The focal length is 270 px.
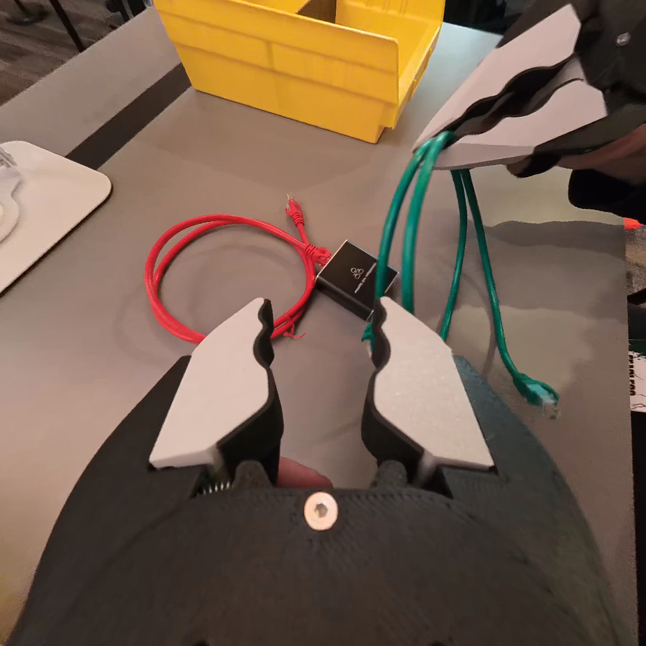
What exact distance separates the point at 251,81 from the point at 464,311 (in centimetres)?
36.4

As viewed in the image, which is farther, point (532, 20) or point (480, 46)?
point (480, 46)

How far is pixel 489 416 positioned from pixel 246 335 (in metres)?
0.079

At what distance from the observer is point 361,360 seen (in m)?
0.231

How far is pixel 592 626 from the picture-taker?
4.0 cm

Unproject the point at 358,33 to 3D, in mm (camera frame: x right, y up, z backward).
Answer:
(32, 262, -245)

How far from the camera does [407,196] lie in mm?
302

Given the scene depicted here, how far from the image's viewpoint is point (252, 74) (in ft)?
1.052

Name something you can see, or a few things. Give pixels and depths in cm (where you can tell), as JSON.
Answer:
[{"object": "switch", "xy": [355, 278], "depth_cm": 23.5}, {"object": "table", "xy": [87, 314], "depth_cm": 24.0}, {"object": "yellow bin", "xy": [297, 59], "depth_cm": 28.6}, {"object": "red cord", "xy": [223, 276]}]

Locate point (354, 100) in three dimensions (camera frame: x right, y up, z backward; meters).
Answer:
(0.035, 0.247, -0.301)

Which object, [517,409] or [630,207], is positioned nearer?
[517,409]

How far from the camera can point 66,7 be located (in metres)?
1.908

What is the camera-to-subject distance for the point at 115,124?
340 millimetres

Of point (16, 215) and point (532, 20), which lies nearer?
point (532, 20)

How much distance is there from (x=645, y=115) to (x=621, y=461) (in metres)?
0.233

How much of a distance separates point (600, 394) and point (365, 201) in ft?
0.915

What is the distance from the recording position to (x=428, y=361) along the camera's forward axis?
87 mm

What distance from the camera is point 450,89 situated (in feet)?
1.286
